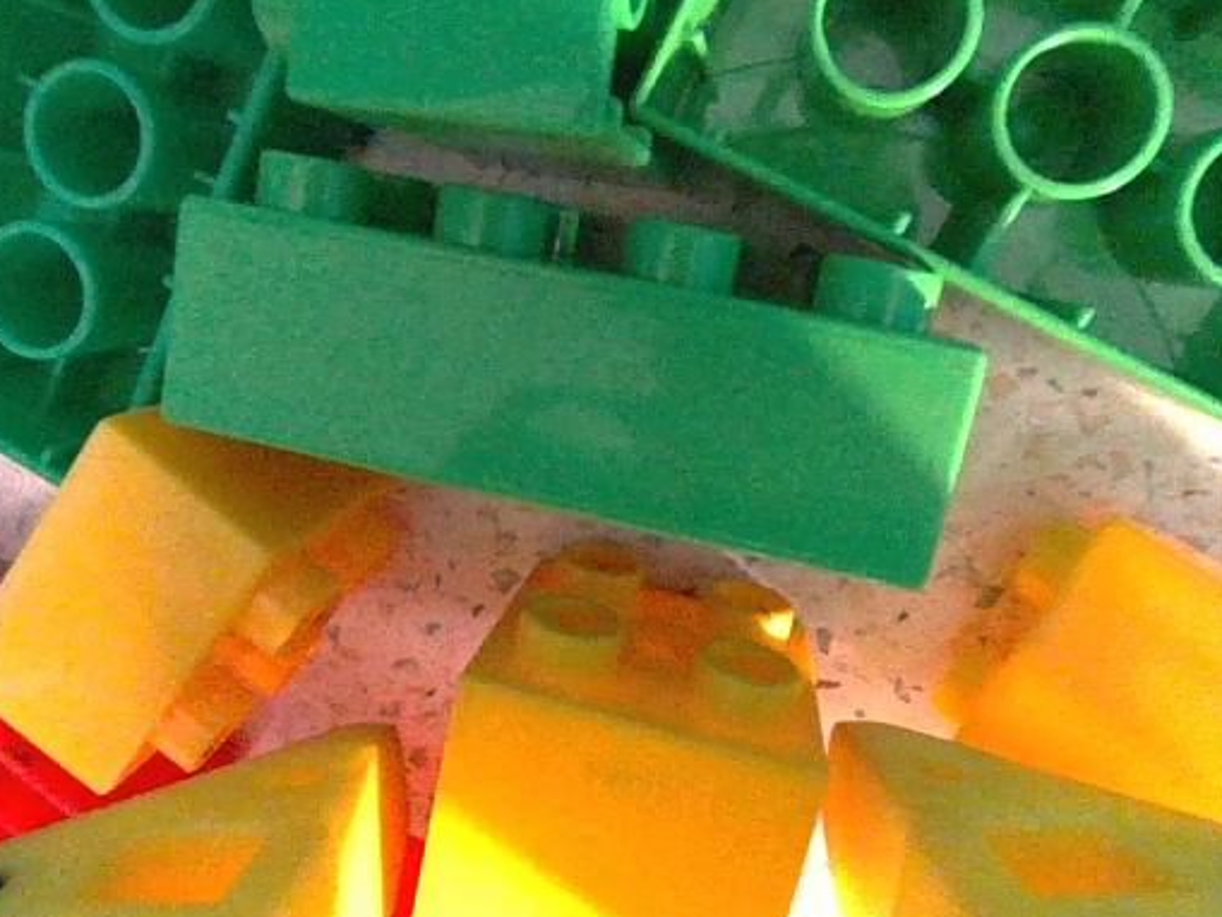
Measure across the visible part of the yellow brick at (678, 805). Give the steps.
True size ≈ 2.9 cm
Opposite edges: (444, 757), (816, 834)
Size in pixels = √((816 − 444)² + (834 − 757)²) = 380 px
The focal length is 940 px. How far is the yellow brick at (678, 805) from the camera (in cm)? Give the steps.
Depth = focal length × true size / size in pixels = 940 × 2.9 / 380 = 7.2 cm
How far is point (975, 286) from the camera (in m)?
0.07
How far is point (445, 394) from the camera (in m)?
0.07
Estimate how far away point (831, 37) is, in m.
0.09
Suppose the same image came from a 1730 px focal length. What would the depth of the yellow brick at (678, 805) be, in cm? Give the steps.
Depth = focal length × true size / size in pixels = 1730 × 2.9 / 380 = 13.2 cm
